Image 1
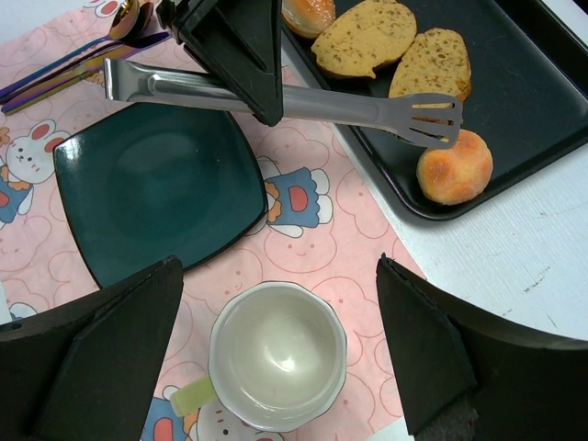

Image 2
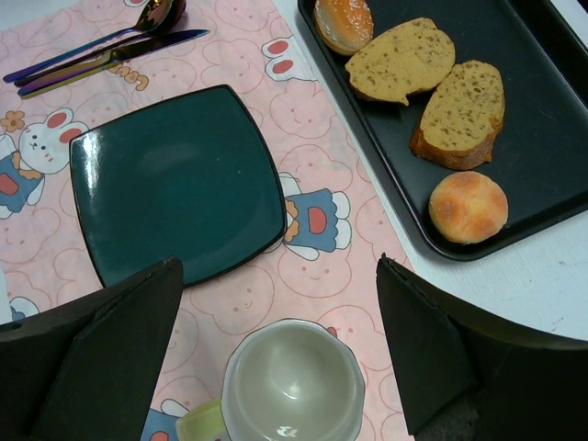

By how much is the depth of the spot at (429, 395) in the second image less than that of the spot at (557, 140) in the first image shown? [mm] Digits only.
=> 250
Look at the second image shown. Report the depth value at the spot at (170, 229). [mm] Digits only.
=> 331
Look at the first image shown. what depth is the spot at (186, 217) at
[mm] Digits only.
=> 338
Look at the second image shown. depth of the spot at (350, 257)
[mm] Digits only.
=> 333
